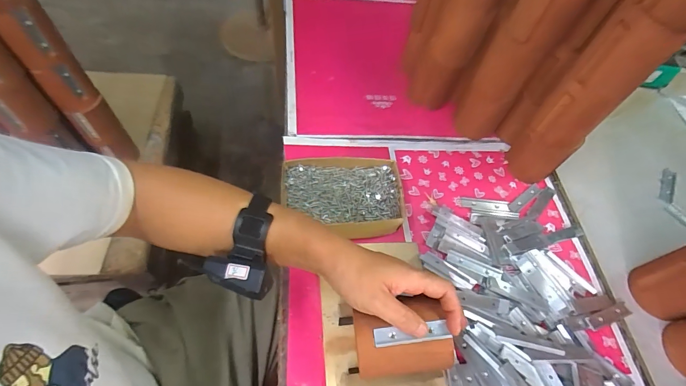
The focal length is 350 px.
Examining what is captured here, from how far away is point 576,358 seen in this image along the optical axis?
41.8 centimetres

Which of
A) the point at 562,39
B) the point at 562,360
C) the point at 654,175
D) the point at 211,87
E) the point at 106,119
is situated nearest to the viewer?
the point at 562,360

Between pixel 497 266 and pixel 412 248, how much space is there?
0.120 m

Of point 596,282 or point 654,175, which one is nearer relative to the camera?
point 596,282

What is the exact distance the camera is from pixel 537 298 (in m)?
0.474

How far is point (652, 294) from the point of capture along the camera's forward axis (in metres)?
0.480

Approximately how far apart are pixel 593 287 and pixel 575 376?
14.5 cm

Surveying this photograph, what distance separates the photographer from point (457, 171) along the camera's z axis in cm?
60.4

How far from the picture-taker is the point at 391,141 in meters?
0.620

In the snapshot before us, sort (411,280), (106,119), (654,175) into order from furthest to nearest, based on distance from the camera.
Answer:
(106,119), (654,175), (411,280)

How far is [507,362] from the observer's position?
1.378 feet

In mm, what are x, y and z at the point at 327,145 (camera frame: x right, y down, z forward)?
(-27, -81, 599)

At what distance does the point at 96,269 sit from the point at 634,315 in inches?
35.87

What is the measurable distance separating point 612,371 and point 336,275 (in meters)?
0.394

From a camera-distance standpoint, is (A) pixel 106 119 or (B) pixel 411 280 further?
(A) pixel 106 119

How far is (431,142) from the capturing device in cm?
62.9

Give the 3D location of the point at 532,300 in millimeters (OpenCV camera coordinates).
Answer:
(255, 145, 473)

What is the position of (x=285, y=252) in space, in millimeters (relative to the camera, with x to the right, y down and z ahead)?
(-62, 64, 378)

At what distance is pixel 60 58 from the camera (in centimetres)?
59.7

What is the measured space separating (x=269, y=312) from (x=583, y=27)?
59.9 centimetres

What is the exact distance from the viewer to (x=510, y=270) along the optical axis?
495 mm

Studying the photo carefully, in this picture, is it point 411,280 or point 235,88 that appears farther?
point 235,88

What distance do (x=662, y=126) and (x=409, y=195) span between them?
0.544m
